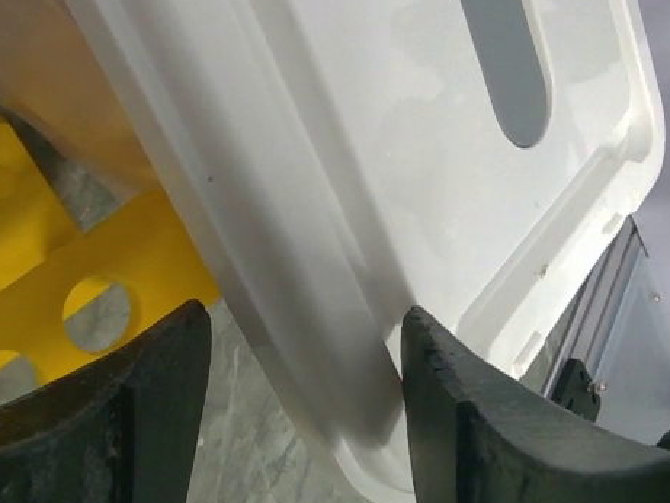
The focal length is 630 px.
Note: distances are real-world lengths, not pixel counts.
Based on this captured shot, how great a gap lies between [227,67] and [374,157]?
0.046 m

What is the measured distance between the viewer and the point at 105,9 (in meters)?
0.102

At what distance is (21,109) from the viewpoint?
0.219m

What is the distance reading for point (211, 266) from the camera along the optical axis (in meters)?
0.125

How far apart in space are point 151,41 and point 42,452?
0.070 meters

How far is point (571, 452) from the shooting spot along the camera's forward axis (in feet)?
0.212

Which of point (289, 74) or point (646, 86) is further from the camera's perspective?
point (646, 86)

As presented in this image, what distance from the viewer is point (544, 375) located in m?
0.520

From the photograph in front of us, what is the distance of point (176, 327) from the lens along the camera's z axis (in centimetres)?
11.9

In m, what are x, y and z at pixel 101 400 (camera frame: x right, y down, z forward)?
(-0.032, 0.020, 0.085)

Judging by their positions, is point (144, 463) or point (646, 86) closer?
point (144, 463)

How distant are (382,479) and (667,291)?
0.672 meters

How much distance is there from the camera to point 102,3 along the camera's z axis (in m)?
0.101

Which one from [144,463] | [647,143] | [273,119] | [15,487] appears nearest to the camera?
[15,487]

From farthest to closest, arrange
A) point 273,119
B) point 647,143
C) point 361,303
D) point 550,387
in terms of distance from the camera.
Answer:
point 550,387 → point 647,143 → point 361,303 → point 273,119

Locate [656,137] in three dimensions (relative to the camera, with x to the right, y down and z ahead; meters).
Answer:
(0.128, -0.046, 0.249)

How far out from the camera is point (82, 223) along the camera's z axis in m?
0.249

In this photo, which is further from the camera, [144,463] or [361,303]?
[361,303]

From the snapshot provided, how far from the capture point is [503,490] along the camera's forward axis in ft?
0.205

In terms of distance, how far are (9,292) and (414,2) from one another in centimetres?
12.4

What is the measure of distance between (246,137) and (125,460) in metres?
0.058

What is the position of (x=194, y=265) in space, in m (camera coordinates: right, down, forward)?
(-0.042, 0.004, 0.186)

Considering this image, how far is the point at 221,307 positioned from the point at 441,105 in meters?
0.171
